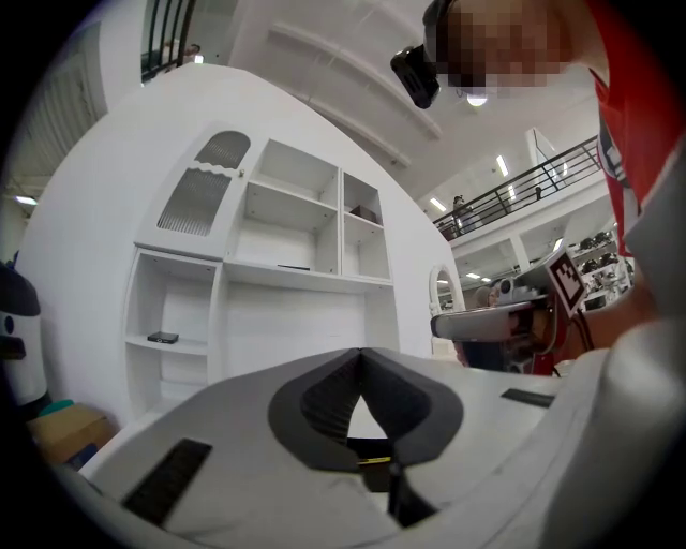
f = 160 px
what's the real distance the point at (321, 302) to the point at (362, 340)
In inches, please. 11.9 in
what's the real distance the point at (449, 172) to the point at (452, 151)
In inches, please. 23.4 in
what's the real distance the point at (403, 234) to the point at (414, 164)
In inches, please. 139.5 in
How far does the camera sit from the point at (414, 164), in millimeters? 3607 mm
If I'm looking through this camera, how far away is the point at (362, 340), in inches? 32.1 in
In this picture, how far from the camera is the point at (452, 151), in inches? 119.4 in
